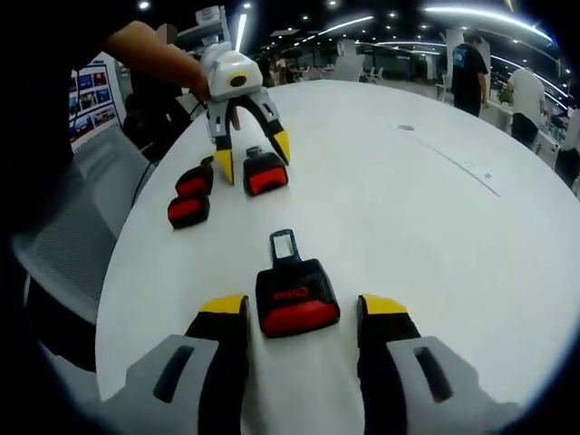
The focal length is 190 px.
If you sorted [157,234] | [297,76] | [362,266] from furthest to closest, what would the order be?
[297,76] → [157,234] → [362,266]

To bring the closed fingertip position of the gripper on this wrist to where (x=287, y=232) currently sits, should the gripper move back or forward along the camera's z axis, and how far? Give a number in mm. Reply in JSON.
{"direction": "forward", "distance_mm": 42}

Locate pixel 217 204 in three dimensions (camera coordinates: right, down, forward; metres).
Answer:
(-0.101, -0.013, 0.234)

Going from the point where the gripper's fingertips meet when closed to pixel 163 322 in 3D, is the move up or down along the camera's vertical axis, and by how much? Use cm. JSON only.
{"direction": "down", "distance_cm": 3.4}

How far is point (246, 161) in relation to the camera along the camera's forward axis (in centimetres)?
24.5

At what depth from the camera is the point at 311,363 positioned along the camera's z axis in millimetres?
93

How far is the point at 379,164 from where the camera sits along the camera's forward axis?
246mm

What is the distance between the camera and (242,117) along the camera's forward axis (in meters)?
0.627

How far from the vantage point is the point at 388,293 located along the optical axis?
120mm

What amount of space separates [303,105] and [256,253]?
0.611 metres

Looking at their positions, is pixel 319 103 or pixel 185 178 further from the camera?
pixel 319 103

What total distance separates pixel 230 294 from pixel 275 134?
8.66 inches

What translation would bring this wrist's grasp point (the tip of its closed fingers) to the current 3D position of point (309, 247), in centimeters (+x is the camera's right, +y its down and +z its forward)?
(0.8, -3.3, 3.7)

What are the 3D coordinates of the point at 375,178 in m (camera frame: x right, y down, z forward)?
(0.101, -0.046, 0.224)

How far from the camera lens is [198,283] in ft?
0.490

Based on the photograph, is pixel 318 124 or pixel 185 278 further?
pixel 318 124

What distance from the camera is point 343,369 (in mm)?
87

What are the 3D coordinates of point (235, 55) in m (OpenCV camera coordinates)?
(-0.080, -0.211, 0.180)

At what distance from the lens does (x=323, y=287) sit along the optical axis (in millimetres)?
107

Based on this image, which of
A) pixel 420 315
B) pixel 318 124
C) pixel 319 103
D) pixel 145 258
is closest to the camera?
pixel 420 315

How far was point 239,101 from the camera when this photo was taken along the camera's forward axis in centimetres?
25.2

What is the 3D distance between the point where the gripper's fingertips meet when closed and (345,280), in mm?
37

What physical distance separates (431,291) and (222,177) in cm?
30.7

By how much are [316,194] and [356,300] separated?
0.420ft

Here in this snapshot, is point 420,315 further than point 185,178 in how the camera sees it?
No

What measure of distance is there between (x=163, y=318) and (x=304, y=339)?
126 millimetres

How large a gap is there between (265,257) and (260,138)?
1.033 ft
